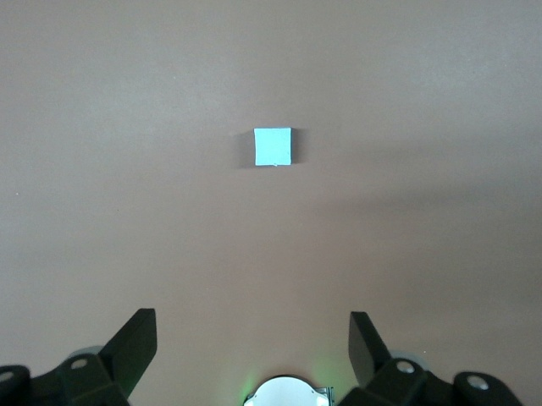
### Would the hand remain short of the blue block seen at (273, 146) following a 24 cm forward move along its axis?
Yes.

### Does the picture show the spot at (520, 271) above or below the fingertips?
Above.

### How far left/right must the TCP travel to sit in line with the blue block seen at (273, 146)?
Right 0.9 cm.

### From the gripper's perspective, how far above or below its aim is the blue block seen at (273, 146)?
Up 12.7 cm.

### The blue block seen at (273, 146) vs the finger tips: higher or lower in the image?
Higher.

